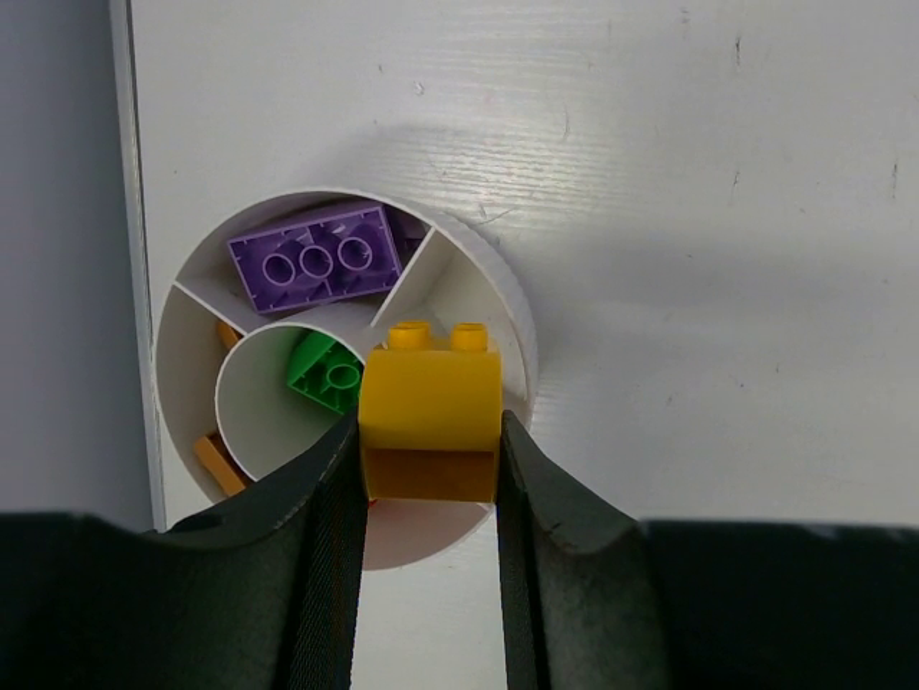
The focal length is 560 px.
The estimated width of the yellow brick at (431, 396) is 3 cm.
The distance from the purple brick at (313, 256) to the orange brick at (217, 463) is 9 cm.
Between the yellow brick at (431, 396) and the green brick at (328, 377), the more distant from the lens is the green brick.
